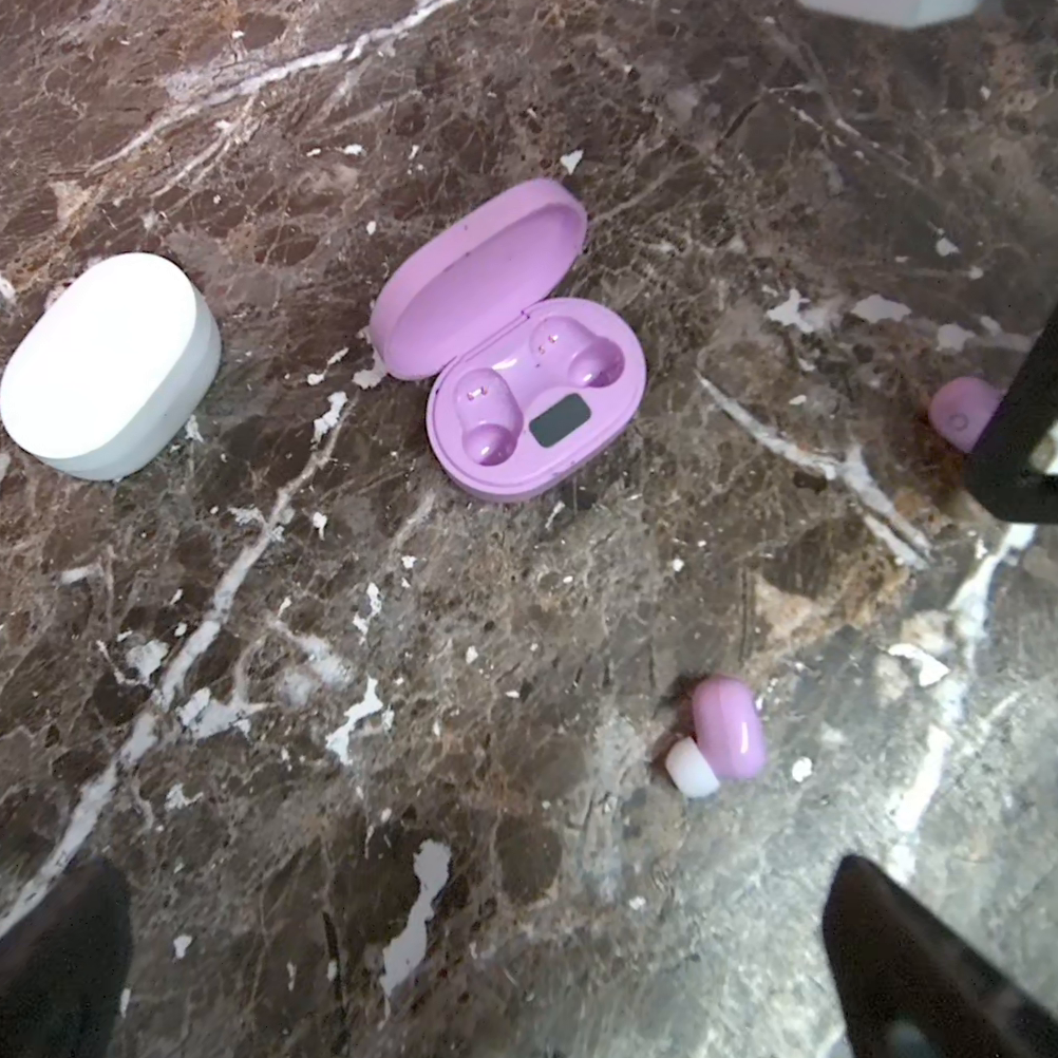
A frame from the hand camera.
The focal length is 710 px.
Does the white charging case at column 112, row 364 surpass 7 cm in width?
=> No
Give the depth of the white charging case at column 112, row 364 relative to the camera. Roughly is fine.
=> Somewhere near 18 cm.
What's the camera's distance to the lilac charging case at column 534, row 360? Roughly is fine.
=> The depth is 19 cm.
